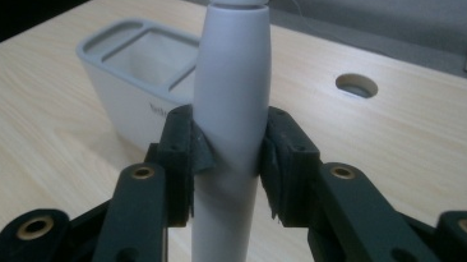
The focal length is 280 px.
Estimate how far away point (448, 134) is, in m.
0.29
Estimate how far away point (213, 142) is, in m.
0.09
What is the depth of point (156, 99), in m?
0.20
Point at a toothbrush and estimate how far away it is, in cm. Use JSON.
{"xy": [230, 114], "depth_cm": 8.3}
